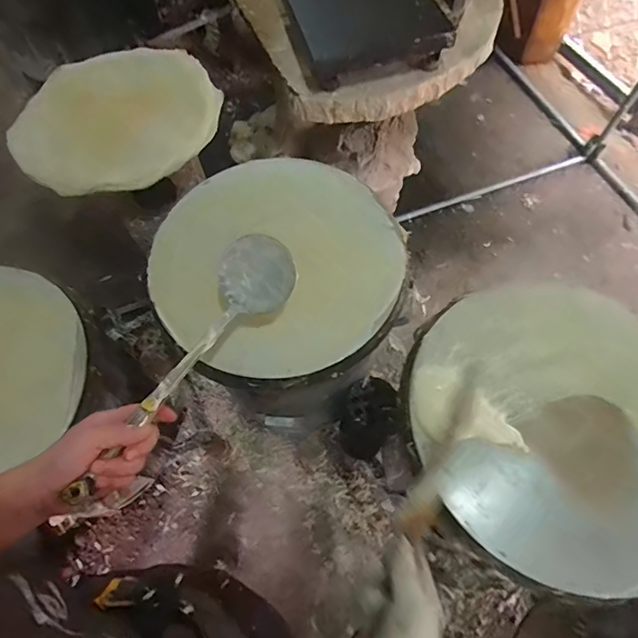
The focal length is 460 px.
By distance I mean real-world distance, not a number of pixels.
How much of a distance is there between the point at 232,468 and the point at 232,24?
2093 millimetres

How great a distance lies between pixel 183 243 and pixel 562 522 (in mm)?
651

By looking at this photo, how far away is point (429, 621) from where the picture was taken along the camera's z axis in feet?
1.54

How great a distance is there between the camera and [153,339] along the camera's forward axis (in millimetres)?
1139

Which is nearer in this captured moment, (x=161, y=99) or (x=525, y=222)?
(x=161, y=99)

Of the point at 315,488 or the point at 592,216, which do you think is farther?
the point at 592,216

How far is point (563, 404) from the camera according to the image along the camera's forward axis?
23.99 inches

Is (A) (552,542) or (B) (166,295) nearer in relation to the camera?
(A) (552,542)

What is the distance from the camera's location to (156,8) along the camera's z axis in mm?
1975

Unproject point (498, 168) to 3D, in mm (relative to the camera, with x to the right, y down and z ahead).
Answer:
(750, -636, 1938)

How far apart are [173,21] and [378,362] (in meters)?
1.85

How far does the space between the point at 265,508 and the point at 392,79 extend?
1.18 metres

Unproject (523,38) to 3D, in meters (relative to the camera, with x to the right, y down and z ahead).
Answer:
(0.981, -1.352, 2.203)

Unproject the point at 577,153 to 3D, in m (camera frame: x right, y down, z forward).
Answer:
(1.065, -0.687, 1.922)

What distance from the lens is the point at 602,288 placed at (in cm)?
164.8

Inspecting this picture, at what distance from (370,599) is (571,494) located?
280mm

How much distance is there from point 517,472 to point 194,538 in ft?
3.40

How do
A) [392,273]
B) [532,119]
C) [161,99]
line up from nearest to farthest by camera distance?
[392,273]
[161,99]
[532,119]

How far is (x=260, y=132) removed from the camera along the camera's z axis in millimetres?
1556

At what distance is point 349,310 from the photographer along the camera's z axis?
0.68 metres

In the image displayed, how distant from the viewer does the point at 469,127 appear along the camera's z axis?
2.04 m

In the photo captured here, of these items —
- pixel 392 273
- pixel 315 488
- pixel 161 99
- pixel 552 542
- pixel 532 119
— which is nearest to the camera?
pixel 552 542

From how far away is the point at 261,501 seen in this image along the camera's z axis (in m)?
1.34
